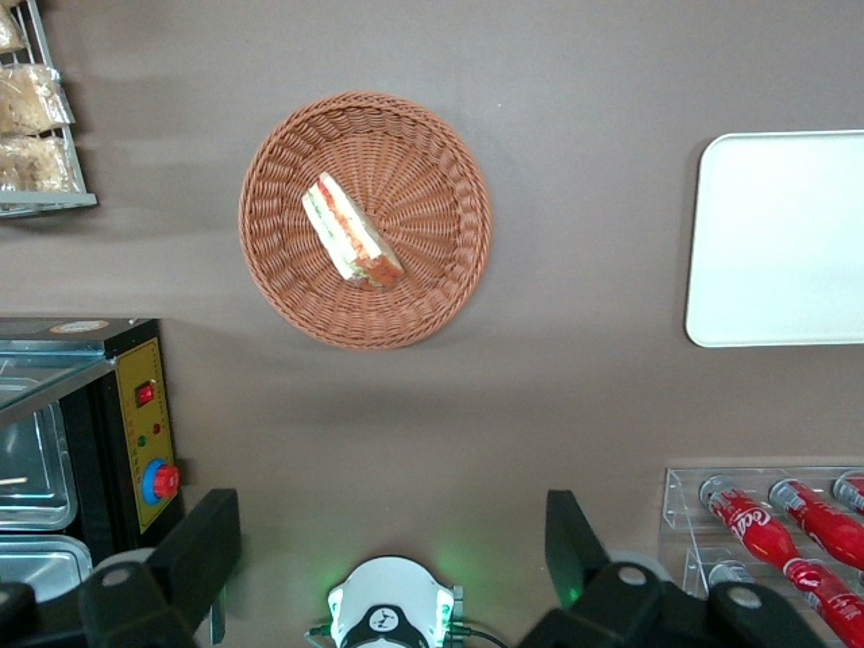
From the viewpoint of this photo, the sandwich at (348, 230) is 564mm away.
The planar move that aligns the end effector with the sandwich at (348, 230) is 79mm left and 93mm up.
